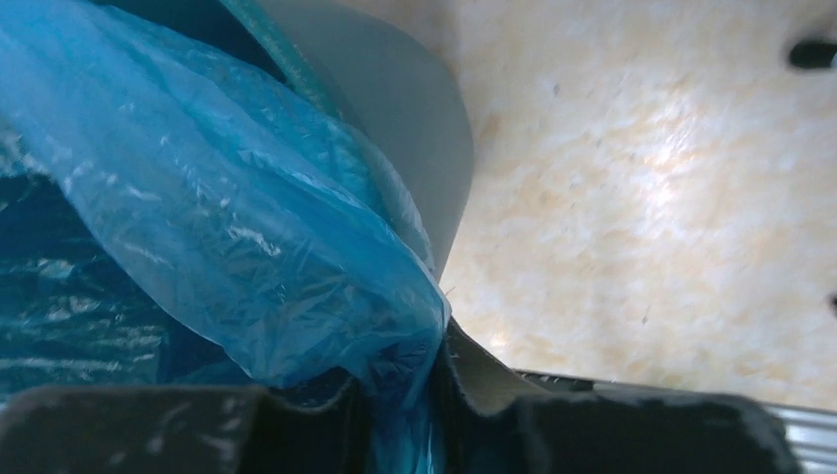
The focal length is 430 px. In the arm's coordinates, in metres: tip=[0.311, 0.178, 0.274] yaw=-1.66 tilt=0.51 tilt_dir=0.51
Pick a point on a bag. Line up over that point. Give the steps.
Bag: pixel (237, 247)
Spot straight below the gripper: (502, 140)
Error right in the image ≈ -0.033 m
Error up in the image ≈ 0.034 m (as if seen from straight overhead; perspective puts the point's pixel below the landing spot)
Image right, in the arm's axes = (cos(yaw), sin(yaw)) = (cos(-1.66), sin(-1.66)) = (-0.089, -0.996)
Image up, in the arm's axes = (-sin(yaw), cos(yaw)) = (0.996, -0.089)
Move = error right × image right + error up × image up = -0.033 × (-0.089, -0.996) + 0.034 × (0.996, -0.089) = (0.037, 0.030) m
New position = tip + move = (0.311, 0.178) + (0.037, 0.030) = (0.348, 0.208) m
Distance to move = √(0.037² + 0.030²) = 0.048 m
Lined up to begin with (within 0.02 m)? 0.048 ≥ 0.02, so no
